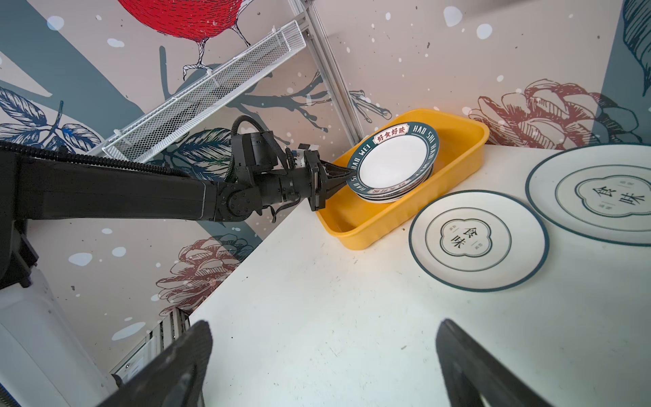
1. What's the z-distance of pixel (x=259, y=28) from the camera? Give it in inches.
That's 22.3 inches.
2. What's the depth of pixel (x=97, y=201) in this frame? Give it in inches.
Roughly 9.5 inches.
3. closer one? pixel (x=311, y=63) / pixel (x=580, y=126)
Looks like pixel (x=580, y=126).
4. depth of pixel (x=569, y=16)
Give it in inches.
Depth: 12.4 inches.
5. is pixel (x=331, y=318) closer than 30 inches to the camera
Yes.
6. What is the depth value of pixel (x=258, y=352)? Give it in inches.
Looks like 15.9 inches.
